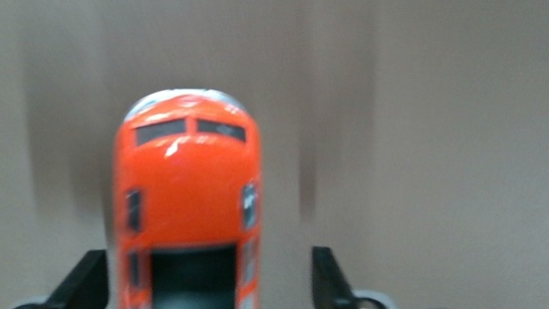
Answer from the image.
* **the bus at (187, 208) camera distance:** 12.6 centimetres.
* **finger alignment to the bus at (187, 208):** Left: 0.5 centimetres; up: 3.5 centimetres.
